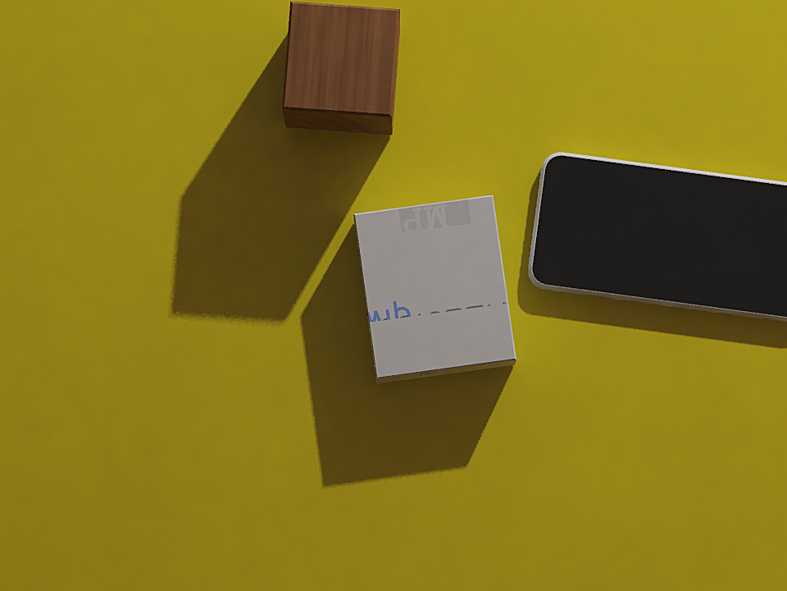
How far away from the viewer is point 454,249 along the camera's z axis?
1.563m

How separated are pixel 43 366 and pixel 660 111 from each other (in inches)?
13.47

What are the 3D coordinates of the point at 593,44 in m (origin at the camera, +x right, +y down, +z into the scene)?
(0.103, -0.129, 1.603)

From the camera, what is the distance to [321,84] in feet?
5.070

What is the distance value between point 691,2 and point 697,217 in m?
0.114

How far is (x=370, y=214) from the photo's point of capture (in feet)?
5.134

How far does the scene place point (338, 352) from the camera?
62.41 inches

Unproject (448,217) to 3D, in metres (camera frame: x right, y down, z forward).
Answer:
(0.028, -0.039, 1.565)

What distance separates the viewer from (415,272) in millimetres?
1561

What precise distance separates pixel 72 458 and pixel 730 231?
35.4cm

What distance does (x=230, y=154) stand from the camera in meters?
1.597

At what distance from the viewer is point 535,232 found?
158.4cm

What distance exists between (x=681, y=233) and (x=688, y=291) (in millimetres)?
30

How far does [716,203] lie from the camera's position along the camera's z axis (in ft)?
5.200
